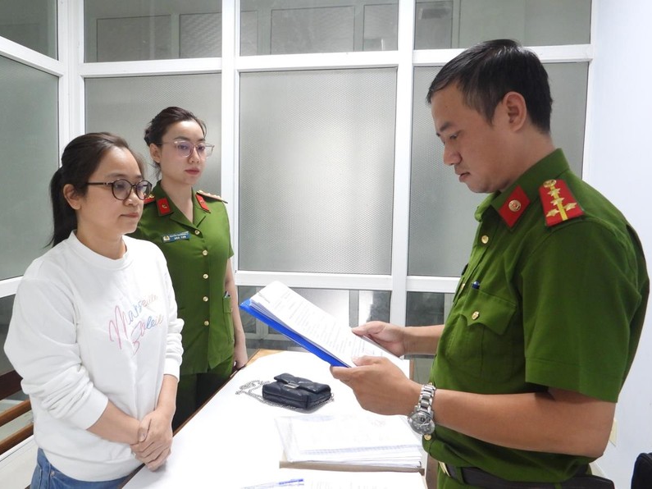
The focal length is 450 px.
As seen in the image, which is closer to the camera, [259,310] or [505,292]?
[505,292]

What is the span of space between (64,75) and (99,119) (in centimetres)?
33

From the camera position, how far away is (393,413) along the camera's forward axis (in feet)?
2.72

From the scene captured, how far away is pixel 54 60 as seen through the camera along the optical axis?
2847 mm

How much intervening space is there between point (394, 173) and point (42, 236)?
2207 mm

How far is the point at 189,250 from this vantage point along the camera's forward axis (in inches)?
72.6

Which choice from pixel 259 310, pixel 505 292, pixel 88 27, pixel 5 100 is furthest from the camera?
pixel 88 27

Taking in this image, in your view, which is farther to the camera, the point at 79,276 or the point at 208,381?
the point at 208,381

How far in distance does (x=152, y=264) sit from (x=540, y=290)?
1.13 meters

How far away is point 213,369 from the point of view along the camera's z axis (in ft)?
6.30

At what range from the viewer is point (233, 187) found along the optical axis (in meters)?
2.90

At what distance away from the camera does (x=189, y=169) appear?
1897 millimetres

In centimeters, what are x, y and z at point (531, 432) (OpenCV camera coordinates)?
(32, 29, 69)

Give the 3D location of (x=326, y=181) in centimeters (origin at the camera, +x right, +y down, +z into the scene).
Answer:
(1, -40, 287)

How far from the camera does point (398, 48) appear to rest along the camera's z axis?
2.72m

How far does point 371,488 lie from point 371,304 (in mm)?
1890

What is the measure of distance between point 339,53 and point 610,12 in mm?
1467

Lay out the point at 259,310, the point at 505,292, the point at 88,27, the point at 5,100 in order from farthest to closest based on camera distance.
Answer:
the point at 88,27
the point at 5,100
the point at 259,310
the point at 505,292

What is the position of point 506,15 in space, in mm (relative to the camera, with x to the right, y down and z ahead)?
(1064, -1352, 2657)

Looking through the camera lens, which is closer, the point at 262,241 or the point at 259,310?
the point at 259,310

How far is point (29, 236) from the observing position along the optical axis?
2.69m

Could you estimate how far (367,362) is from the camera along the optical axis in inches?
33.7

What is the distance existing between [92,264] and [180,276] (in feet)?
2.08
